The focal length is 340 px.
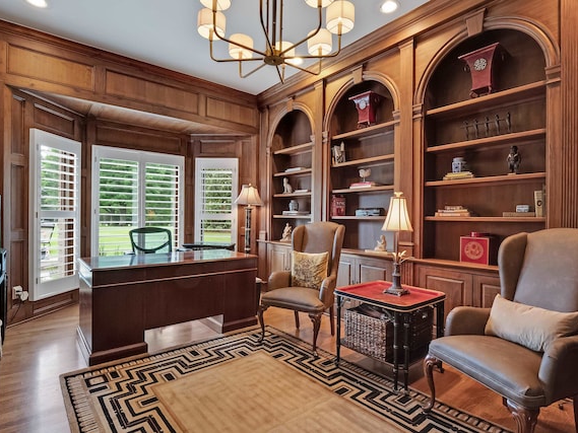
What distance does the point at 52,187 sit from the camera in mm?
4130

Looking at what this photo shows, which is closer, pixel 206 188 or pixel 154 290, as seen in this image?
pixel 154 290

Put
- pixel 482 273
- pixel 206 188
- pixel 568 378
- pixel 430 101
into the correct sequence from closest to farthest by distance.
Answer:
pixel 568 378
pixel 482 273
pixel 430 101
pixel 206 188

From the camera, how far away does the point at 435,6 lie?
120 inches

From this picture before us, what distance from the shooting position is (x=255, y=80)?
480 centimetres

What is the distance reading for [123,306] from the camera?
2.85 metres

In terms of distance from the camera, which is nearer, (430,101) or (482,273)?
(482,273)

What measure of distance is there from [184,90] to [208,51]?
37.2 inches

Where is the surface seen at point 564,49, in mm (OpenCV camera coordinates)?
(1964, -1195, 2393)

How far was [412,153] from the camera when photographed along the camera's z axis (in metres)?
3.34

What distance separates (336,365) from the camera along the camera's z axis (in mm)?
2736

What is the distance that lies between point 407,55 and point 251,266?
271cm

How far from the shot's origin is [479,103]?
2.99 m

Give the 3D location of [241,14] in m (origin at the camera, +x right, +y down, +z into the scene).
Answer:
(-0.46, -1.95, 3.24)

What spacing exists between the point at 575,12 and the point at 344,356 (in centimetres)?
311

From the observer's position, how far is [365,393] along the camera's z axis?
2.31m

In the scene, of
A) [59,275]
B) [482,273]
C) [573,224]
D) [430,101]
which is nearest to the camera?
[573,224]

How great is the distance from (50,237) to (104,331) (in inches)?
80.5

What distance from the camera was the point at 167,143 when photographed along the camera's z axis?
552 cm

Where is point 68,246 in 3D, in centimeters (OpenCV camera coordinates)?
(-287, 40, 438)

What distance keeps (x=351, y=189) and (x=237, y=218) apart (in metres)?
2.28

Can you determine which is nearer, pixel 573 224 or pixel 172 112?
pixel 573 224

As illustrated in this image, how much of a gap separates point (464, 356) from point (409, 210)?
1705 mm
